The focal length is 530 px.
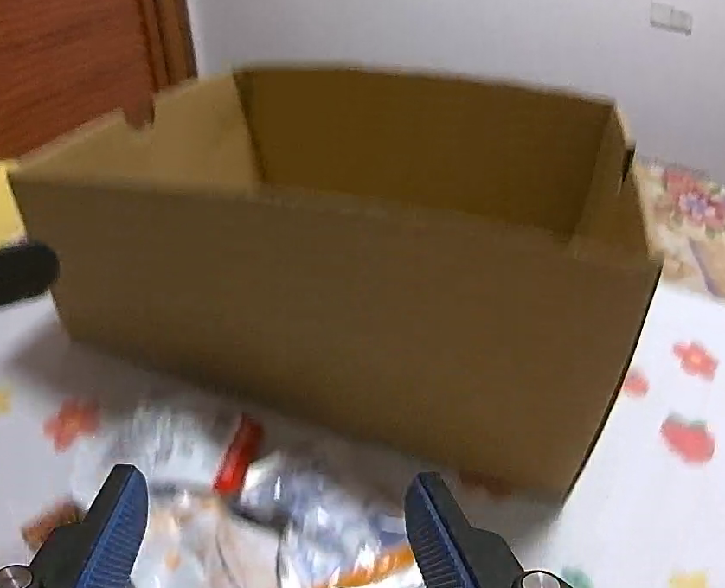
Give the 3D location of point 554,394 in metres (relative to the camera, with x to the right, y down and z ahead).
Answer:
(0.071, 0.035, 0.182)

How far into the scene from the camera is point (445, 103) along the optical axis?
36.5cm

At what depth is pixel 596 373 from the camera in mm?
170

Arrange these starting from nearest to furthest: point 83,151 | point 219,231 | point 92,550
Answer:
1. point 92,550
2. point 219,231
3. point 83,151

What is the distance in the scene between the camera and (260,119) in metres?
0.43

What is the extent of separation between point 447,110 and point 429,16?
1741 mm

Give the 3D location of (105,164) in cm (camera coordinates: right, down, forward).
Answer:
(-15.8, -8.5, 30.1)

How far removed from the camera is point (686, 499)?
208 millimetres

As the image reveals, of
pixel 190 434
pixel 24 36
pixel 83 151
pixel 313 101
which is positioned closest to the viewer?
pixel 190 434

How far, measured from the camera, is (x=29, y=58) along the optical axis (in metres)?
0.80

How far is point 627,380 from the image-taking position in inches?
10.89

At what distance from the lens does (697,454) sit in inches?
9.05

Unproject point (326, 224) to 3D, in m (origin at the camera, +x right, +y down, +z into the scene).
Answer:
(-0.012, -0.023, 0.178)

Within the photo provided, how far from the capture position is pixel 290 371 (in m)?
0.23

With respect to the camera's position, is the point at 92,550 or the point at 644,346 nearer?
the point at 92,550

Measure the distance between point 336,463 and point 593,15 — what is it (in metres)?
1.98

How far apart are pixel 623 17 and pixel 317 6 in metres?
1.18

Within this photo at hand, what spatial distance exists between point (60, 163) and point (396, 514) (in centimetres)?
26.1

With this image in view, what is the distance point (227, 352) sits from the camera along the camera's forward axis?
24.2cm

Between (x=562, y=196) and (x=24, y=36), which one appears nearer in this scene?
(x=562, y=196)

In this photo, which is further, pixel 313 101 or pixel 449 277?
pixel 313 101

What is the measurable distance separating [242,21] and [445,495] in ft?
7.60

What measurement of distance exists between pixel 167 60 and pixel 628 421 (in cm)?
129.0
